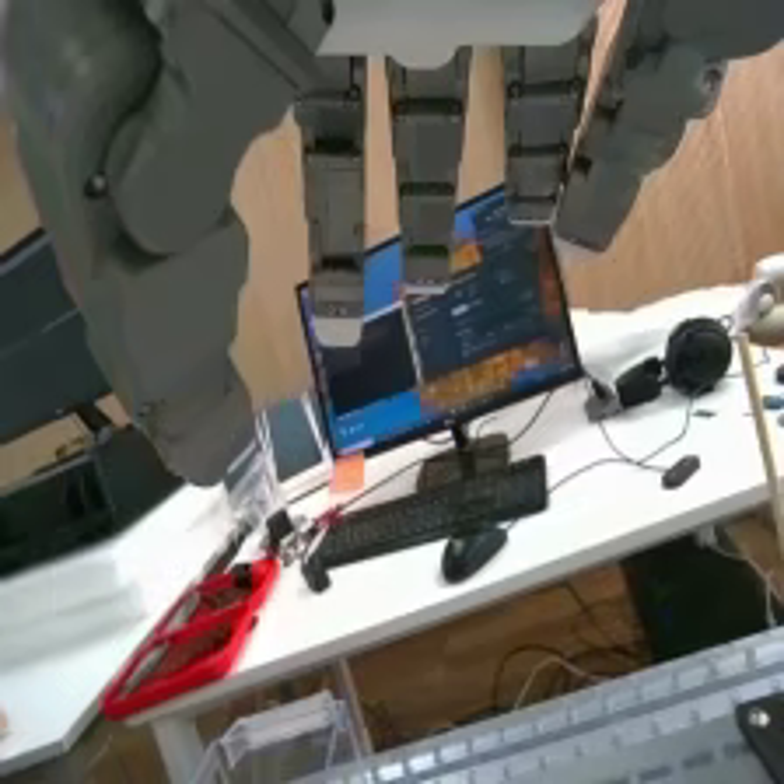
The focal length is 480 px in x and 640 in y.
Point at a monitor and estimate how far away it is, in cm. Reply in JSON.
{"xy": [502, 334], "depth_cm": 97.0}
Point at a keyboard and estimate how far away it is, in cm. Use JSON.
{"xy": [516, 491], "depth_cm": 80.6}
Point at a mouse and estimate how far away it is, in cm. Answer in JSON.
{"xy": [463, 558], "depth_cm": 67.1}
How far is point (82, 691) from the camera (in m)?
0.828
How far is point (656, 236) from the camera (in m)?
2.325
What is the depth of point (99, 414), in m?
1.208
